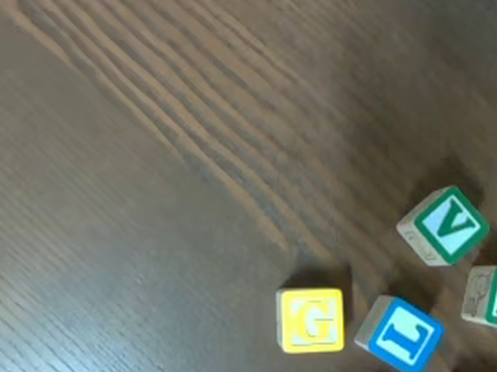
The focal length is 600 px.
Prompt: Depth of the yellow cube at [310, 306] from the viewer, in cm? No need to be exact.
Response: 29cm

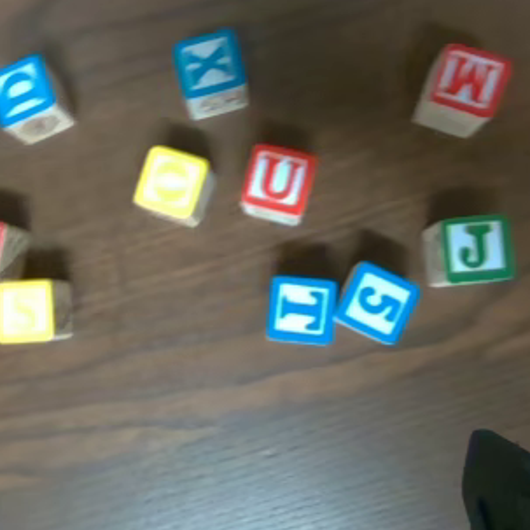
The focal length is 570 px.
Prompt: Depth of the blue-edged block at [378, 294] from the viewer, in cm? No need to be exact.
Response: 26cm

